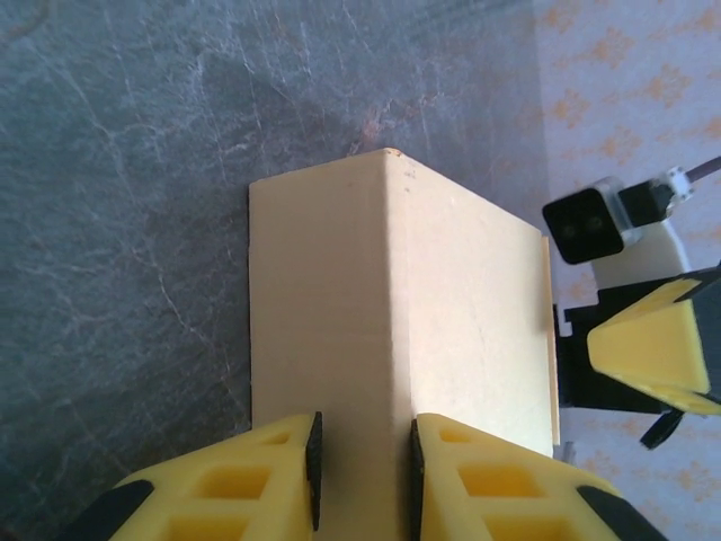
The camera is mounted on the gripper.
Along the viewing direction, how far away is the point at (579, 377)? [cm] Answer: 26
Give the depth of the point at (327, 386) relative to the camera. [cm] Answer: 9
In terms of depth, which comes first from the camera: the point at (124, 445) or the point at (213, 92)? Answer: point at (124, 445)
Can you measure the point at (63, 489) to the point at (327, 386)? [cm] Answer: 5
Need depth of the point at (62, 56) from the camera. [cm] Answer: 7
Tell me how far into the scene the point at (63, 489) sits, measured from the camera. [cm] Answer: 7
What's the camera's distance to the point at (257, 477)? [cm] Answer: 7
how far apart the point at (213, 92) and the point at (62, 56)
[cm] Answer: 3
